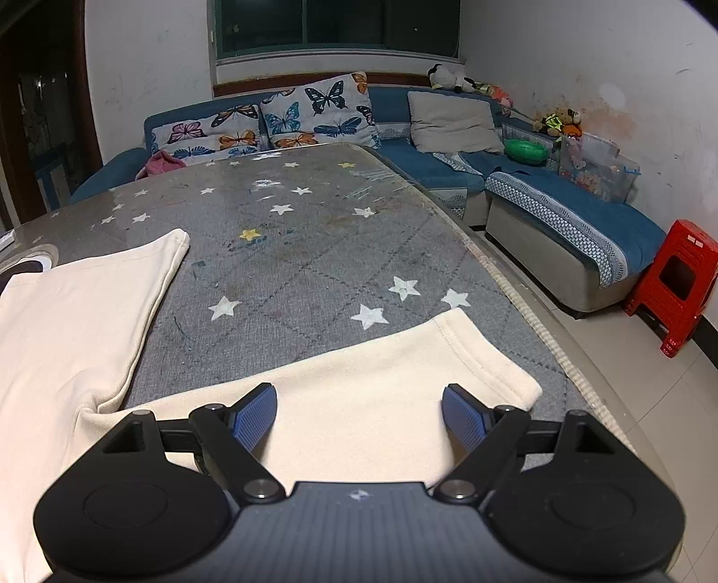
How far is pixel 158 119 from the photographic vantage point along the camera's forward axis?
1.370 m

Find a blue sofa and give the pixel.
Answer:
(561, 215)

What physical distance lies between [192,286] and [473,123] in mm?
2082

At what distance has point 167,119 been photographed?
1.379m

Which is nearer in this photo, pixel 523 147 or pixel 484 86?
pixel 523 147

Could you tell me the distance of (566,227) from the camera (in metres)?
1.077

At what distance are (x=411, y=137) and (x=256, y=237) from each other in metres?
1.822

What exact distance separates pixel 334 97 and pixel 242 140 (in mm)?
544

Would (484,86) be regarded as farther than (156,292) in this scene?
Yes

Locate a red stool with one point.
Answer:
[678,283]

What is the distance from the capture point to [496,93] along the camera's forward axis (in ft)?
6.091

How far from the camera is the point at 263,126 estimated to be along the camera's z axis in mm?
1538

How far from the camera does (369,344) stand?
184 millimetres

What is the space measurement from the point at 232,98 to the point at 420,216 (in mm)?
1719

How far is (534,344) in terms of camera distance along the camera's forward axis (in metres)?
0.196

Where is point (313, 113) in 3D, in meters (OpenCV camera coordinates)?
(-0.237, -1.048, 1.542)

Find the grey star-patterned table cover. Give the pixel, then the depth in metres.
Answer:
[314, 242], 0.286 metres

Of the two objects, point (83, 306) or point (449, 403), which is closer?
point (449, 403)

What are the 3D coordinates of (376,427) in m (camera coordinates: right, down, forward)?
(0.008, 0.054, 0.150)

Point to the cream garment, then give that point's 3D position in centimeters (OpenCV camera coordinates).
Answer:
[359, 395], at (0.1, 4.2, 16.2)

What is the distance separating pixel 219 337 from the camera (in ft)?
0.656
